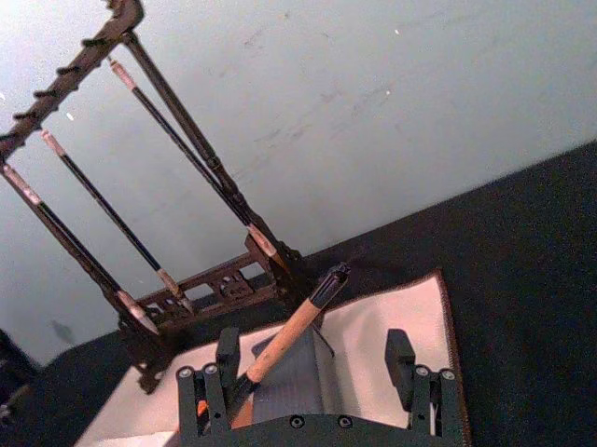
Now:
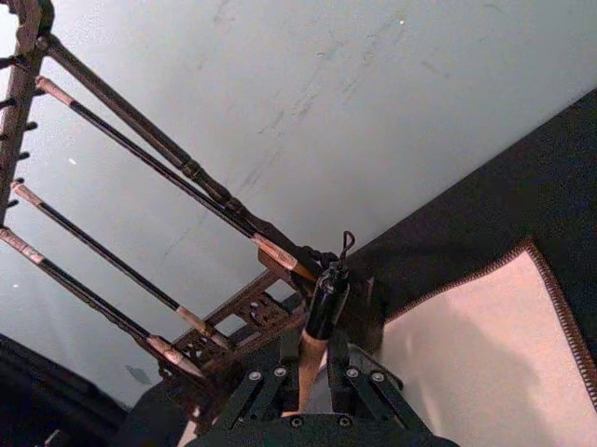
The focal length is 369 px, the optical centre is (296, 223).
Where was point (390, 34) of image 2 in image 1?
[377, 98]
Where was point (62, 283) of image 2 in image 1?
[52, 227]
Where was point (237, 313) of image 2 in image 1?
[209, 283]
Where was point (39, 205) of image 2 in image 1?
[63, 156]
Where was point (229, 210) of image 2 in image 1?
[234, 201]
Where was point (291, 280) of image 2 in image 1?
[268, 265]
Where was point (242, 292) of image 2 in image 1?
[219, 267]
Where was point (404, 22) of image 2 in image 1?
[390, 93]
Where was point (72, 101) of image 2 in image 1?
[134, 87]
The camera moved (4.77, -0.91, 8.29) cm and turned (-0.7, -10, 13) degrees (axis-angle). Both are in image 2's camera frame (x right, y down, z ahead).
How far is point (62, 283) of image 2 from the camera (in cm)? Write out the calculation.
Same point in image 1: (52, 227)
Lens distortion: small
Without the rotation = (52, 227) rotated by (0.7, 10, -13) degrees = (141, 265)
Disparity in x = 141 − 62 = 79 px
Pixels from centre = 141 − 296 = -155 px
Depth = (focal length × move right − pixels from centre × move ahead) / disparity = (369 × 4.77 − (-155) × 8.29) / 79 = (1760.13 − (-1284.95)) / 79 = 3045.08 / 79 = 38.5 cm
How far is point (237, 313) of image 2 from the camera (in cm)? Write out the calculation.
Same point in image 1: (209, 283)
Lens distortion: small
Without the rotation = (209, 283) rotated by (0.7, 10, -13) degrees = (289, 288)
Disparity in x = 289 − 237 = 52 px
Pixels from centre = 289 − 296 = -7 px
Depth = (focal length × move right − pixels from centre × move ahead) / disparity = (369 × 4.77 − (-7) × 8.29) / 52 = (1760.13 − (-58.03)) / 52 = 1818.16 / 52 = 35.0 cm
